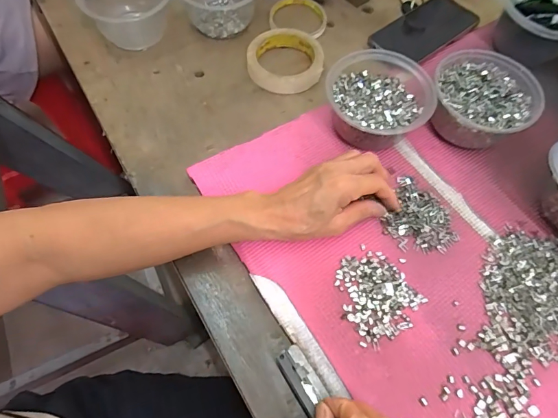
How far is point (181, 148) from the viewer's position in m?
0.453

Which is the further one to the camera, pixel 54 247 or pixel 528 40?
pixel 528 40

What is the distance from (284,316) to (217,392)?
0.919ft

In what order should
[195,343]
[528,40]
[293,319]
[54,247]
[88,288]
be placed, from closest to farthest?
1. [54,247]
2. [293,319]
3. [528,40]
4. [88,288]
5. [195,343]

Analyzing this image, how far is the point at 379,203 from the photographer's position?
1.299 feet

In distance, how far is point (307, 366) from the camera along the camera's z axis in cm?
32.4

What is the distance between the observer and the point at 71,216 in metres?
0.327

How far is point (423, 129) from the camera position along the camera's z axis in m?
0.465

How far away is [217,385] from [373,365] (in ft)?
1.023

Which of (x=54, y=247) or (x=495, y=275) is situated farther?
(x=495, y=275)

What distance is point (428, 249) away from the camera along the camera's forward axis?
0.395 m

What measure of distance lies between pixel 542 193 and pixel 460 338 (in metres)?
0.192

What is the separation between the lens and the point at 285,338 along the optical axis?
14.16 inches

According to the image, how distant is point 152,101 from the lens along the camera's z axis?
0.481 m

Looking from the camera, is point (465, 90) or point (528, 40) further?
point (528, 40)

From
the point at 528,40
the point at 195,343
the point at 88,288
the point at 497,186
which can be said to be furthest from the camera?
the point at 195,343

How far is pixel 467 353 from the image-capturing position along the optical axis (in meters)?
0.350

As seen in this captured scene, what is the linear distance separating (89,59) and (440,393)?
0.555 m

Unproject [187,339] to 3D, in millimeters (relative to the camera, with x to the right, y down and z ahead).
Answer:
(-243, 344, 1019)

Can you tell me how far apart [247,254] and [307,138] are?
0.521 ft

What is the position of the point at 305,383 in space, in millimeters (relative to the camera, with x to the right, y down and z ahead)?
(22, 143, 318)

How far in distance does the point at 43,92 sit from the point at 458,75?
1.038 metres

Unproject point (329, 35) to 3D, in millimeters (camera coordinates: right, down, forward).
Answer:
(72, -247, 553)
